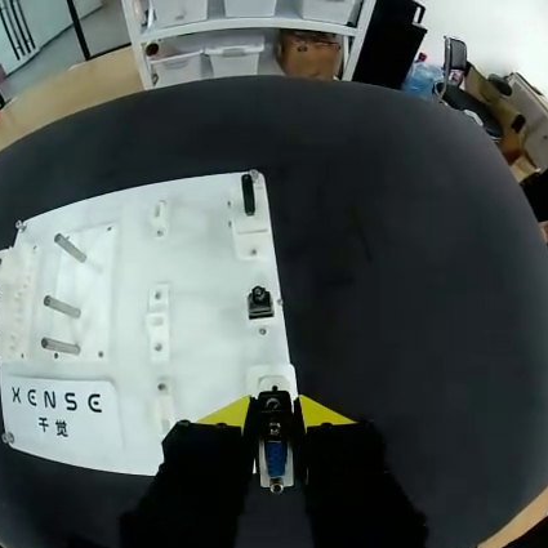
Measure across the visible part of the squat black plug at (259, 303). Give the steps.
Physical size ≈ 2.1 cm
Edge pixels: (258, 285), (261, 317)
Size in pixels = √((261 - 258)² + (317 - 285)²) = 32 px
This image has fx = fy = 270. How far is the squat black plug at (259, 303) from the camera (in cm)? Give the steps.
Depth = focal length · physical size / size in pixels = 270 · 2.1 / 32 = 17.7 cm
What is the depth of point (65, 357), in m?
0.169
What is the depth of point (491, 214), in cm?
26.8
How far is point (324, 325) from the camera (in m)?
0.206
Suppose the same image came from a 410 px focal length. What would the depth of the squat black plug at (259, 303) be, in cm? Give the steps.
Depth = focal length · physical size / size in pixels = 410 · 2.1 / 32 = 26.9 cm
